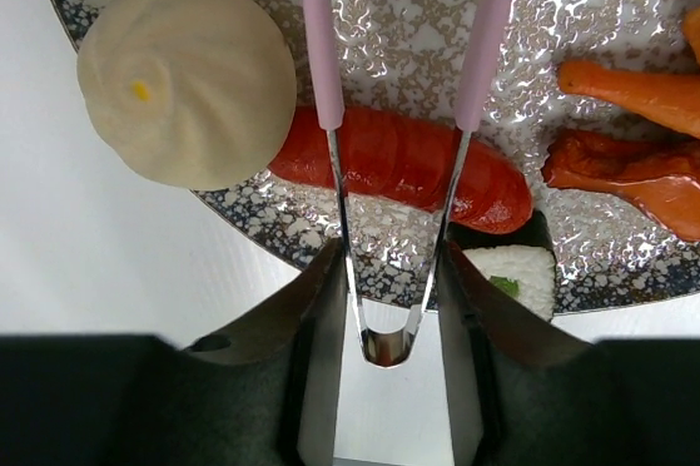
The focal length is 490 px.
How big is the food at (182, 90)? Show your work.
Actual size ≈ 5.3 cm
Edges: (119, 154), (262, 11)
Apparent size = √((262 - 119)² + (154 - 11)²) = 202 px
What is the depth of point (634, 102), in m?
0.139
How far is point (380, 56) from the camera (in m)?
0.153
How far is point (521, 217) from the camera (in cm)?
16.5
